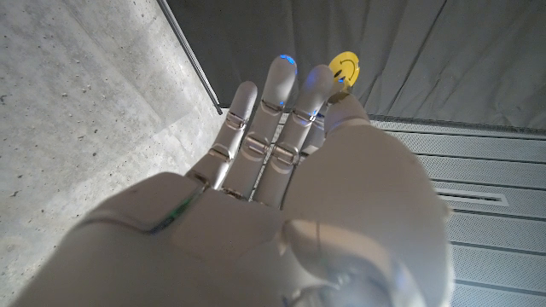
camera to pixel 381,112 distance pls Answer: 76.6 centimeters
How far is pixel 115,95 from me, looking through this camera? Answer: 54.1 centimeters
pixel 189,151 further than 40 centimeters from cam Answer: yes
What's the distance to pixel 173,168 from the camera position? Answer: 80.9 centimeters
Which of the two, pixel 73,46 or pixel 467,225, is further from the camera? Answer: pixel 467,225
